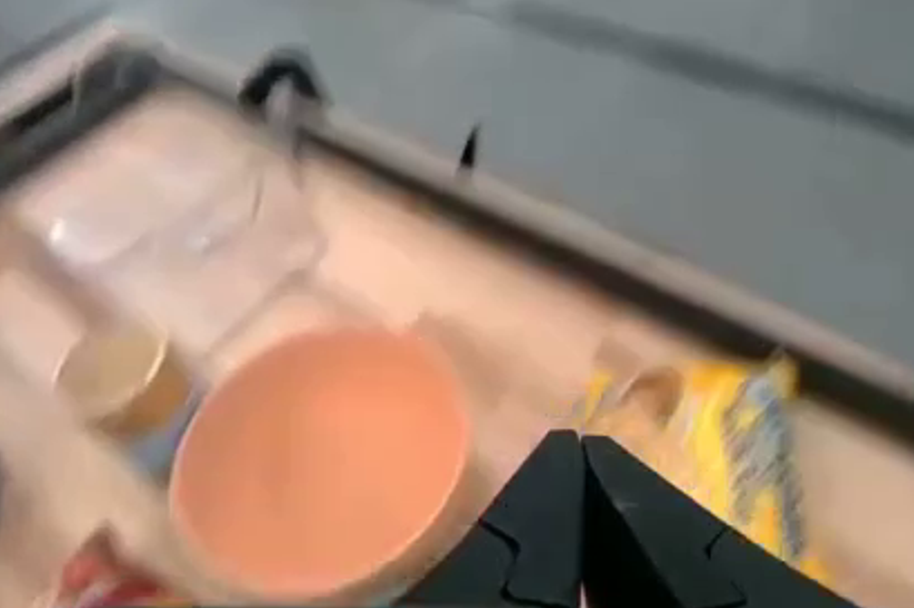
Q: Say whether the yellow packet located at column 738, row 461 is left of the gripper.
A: No.
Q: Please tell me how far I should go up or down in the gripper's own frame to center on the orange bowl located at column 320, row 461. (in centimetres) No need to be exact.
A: Down 16 cm.
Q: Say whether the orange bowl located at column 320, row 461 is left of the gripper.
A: Yes.
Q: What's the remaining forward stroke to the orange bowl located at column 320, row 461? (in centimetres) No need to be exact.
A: 27 cm.
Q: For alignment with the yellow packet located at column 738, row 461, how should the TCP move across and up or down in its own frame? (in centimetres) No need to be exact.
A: Right 10 cm, down 13 cm.
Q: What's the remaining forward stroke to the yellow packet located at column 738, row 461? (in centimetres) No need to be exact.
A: 22 cm.
